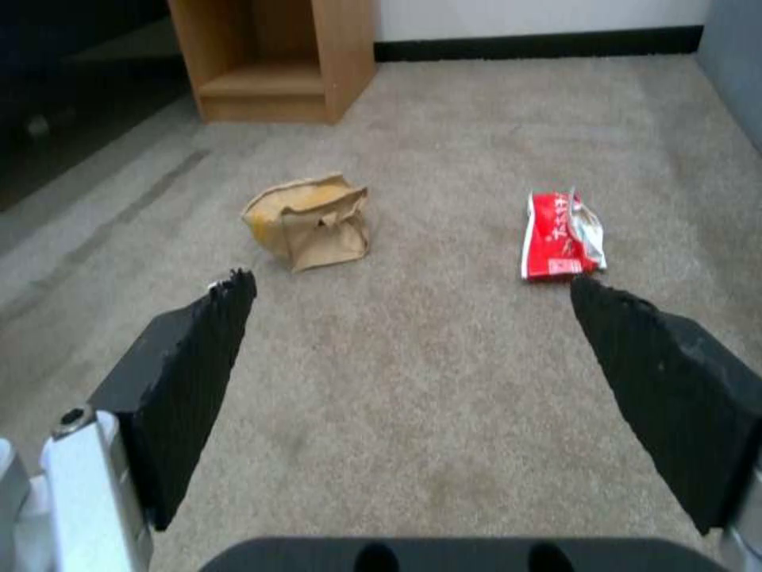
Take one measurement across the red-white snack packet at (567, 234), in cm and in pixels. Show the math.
Actual size ~ 10.3 cm
Opposite edges: (524, 237), (603, 233)
Apparent size = sqrt((603 - 524)**2 + (237 - 233)**2) = 79 px
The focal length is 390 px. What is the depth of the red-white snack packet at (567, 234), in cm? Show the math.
Depth = focal length * actual size / apparent size = 390 * 10.3 / 79 = 50.8 cm
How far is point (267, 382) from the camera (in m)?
0.452
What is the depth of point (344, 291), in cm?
54.1
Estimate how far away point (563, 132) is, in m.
0.779
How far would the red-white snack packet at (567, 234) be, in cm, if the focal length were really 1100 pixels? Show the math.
Depth = focal length * actual size / apparent size = 1100 * 10.3 / 79 = 143.4 cm
